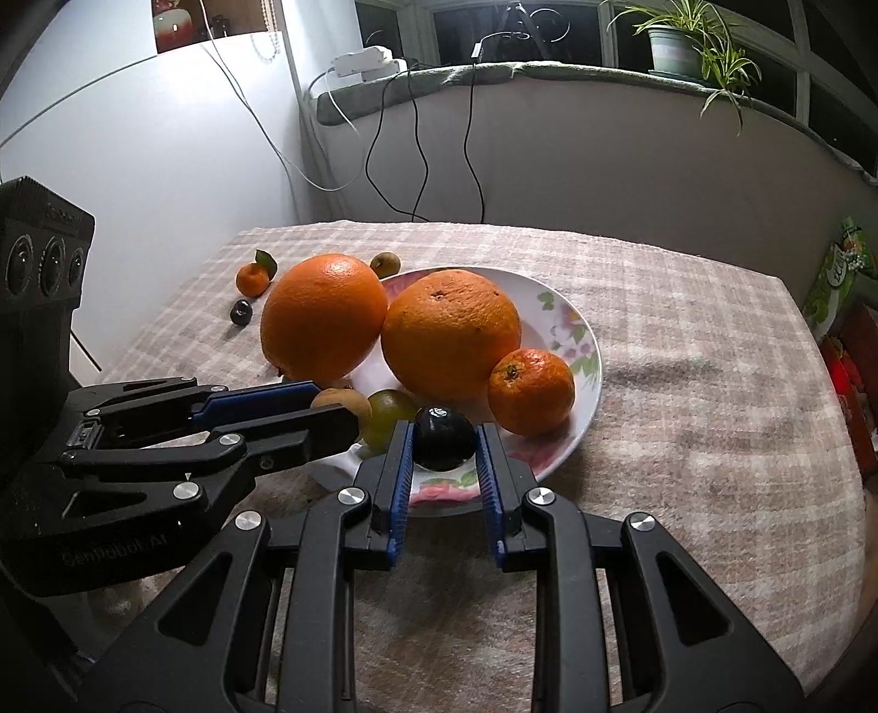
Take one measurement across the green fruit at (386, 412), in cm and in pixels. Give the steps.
Real size ≈ 3.0 cm
Edges: (364, 439), (404, 392)
Apparent size = √((404 − 364)² + (439 − 392)²) = 62 px
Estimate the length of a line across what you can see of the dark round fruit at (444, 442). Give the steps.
Real size ≈ 2.3 cm
Edges: (444, 471), (446, 408)
Apparent size = √((446 − 444)² + (471 − 408)²) = 63 px
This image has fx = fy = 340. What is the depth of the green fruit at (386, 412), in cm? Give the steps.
Depth = focal length × real size ÷ apparent size = 340 × 3.0 ÷ 62 = 16.5 cm
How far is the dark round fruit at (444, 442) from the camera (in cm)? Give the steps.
Depth = focal length × real size ÷ apparent size = 340 × 2.3 ÷ 63 = 12.4 cm
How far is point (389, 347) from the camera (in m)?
0.17
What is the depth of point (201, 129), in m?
0.38
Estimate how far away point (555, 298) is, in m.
0.20
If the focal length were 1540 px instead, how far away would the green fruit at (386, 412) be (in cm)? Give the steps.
Depth = focal length × real size ÷ apparent size = 1540 × 3.0 ÷ 62 = 74.5 cm
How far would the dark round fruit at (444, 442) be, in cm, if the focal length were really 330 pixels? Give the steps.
Depth = focal length × real size ÷ apparent size = 330 × 2.3 ÷ 63 = 12.0 cm
